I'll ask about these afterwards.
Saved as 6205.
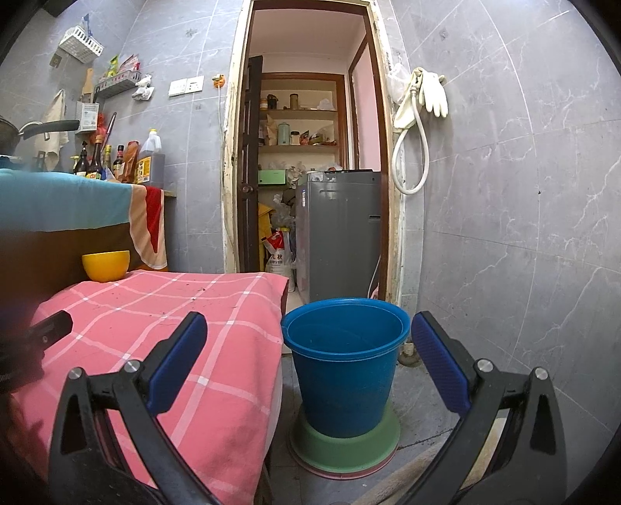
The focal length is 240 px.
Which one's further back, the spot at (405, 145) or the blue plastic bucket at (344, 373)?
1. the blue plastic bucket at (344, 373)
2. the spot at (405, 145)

2. the spot at (405, 145)

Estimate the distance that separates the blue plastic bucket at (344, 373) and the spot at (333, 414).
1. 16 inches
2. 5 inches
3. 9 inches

2. 5 inches

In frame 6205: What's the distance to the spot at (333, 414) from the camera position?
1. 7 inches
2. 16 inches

2. 16 inches

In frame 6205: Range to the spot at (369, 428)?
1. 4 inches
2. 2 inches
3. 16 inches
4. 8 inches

3. 16 inches

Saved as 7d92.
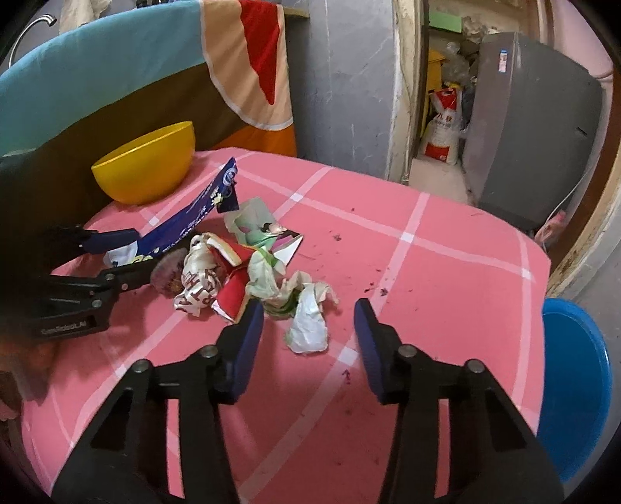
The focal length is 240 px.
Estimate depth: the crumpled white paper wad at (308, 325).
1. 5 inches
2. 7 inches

1. 5 inches

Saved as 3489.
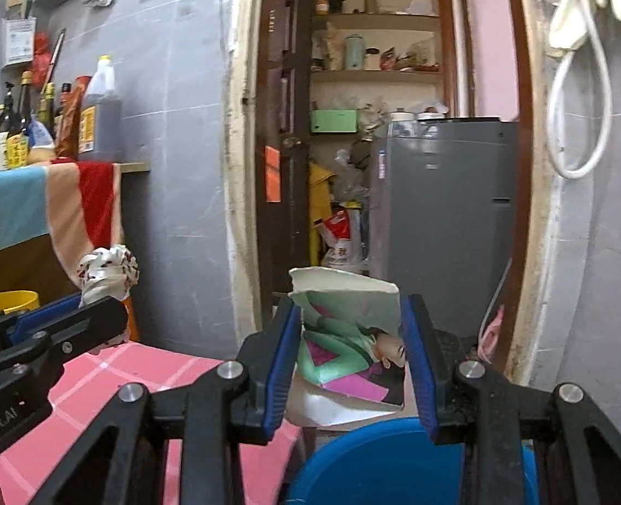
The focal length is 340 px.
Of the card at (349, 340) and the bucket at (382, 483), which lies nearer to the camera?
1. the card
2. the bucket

1. the card

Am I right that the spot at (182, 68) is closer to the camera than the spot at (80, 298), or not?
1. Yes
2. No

2. No

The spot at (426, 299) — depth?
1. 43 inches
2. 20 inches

1. 43 inches

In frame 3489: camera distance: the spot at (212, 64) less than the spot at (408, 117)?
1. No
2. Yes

2. Yes

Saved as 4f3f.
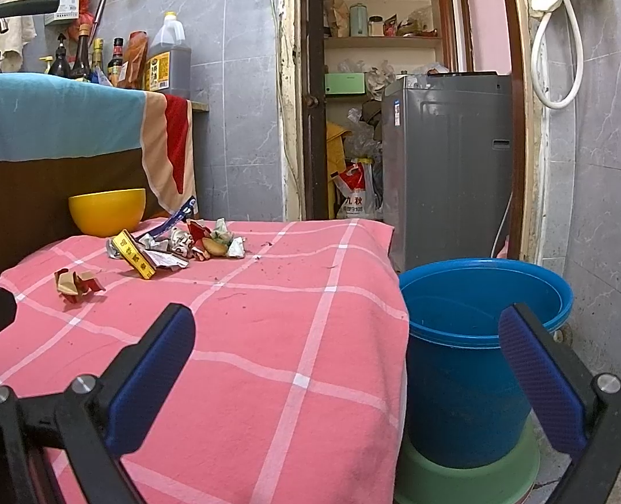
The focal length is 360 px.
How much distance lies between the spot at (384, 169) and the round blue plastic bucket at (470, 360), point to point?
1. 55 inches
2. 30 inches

1. 55 inches

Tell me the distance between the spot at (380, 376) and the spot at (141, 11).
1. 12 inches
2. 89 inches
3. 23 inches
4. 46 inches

4. 46 inches

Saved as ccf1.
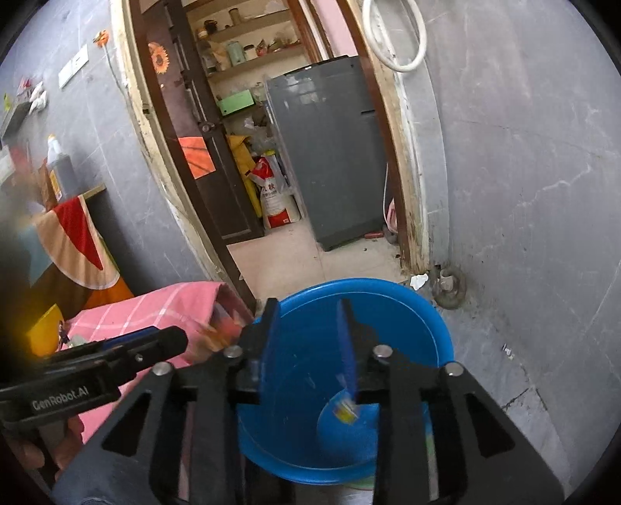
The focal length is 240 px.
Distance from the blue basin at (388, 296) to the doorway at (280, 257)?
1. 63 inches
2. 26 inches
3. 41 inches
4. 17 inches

3. 41 inches

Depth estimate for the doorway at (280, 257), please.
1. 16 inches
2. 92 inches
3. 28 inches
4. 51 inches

4. 51 inches

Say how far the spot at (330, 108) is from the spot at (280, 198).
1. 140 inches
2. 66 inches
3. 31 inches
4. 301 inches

3. 31 inches

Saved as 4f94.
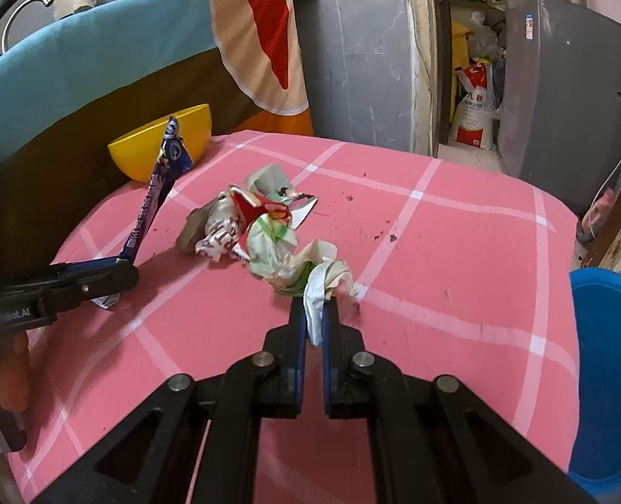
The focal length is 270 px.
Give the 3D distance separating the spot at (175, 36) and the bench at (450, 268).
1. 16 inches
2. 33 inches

1. 16 inches

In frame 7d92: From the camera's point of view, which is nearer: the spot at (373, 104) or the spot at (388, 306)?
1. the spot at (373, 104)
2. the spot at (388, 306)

2. the spot at (388, 306)

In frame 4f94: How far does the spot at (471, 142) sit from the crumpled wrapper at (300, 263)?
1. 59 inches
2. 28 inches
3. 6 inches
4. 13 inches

1. 59 inches

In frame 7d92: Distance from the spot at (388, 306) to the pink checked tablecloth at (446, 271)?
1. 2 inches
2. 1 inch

1. 2 inches

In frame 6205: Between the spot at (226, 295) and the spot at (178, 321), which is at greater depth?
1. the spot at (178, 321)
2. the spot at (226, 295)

2. the spot at (226, 295)

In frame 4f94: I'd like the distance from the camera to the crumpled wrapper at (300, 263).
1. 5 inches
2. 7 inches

1. 5 inches

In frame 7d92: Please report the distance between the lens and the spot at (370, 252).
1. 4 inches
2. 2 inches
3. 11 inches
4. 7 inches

4. 7 inches

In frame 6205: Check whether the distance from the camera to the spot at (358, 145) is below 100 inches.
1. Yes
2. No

1. Yes

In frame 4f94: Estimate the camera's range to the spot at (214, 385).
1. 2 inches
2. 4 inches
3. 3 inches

3. 3 inches

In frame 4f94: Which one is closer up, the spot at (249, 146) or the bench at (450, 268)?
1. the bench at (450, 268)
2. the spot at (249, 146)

1. the bench at (450, 268)

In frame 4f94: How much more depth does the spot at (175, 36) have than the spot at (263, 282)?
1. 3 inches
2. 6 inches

1. 3 inches

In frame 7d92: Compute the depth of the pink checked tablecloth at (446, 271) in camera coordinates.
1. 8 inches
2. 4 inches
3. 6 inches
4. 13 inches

3. 6 inches

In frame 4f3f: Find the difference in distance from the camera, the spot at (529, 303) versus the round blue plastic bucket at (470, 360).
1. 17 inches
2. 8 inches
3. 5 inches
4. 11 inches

3. 5 inches

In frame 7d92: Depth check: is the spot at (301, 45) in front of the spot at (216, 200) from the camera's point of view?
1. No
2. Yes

1. No

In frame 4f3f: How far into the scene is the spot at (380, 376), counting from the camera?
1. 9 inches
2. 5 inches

1. 9 inches

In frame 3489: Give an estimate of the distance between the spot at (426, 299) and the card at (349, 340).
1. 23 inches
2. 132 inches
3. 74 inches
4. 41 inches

4. 41 inches

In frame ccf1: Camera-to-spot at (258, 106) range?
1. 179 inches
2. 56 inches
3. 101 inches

2. 56 inches

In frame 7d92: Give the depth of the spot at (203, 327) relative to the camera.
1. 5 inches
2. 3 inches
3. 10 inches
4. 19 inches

1. 5 inches

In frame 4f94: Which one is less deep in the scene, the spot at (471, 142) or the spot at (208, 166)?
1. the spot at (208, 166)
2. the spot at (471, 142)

1. the spot at (208, 166)

